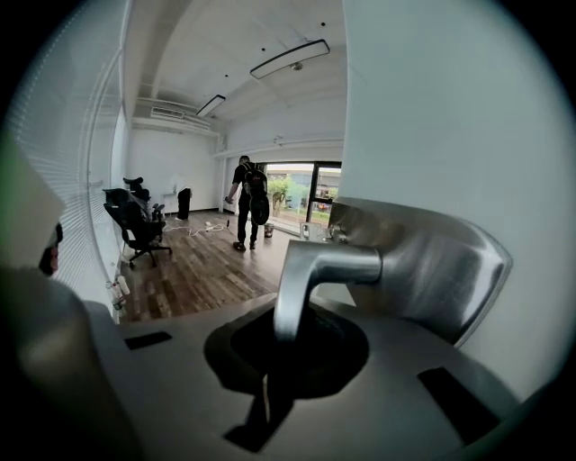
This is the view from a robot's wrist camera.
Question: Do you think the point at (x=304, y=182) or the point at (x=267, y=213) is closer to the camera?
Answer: The point at (x=267, y=213)

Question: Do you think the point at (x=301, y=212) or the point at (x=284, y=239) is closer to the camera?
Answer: The point at (x=284, y=239)

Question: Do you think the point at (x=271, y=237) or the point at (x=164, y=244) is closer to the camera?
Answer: The point at (x=164, y=244)

